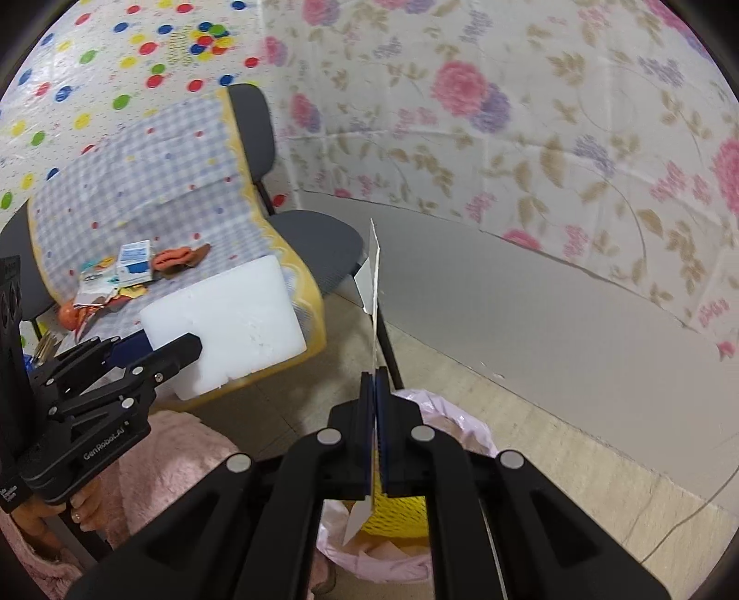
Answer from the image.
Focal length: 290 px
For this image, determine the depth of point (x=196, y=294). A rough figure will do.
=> 15 cm
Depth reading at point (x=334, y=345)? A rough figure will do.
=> 89 cm
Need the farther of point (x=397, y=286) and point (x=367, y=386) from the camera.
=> Point (x=397, y=286)
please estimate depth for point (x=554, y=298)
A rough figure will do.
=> 45 cm
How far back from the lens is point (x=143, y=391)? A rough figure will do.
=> 10 cm
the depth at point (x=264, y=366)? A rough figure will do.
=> 18 cm
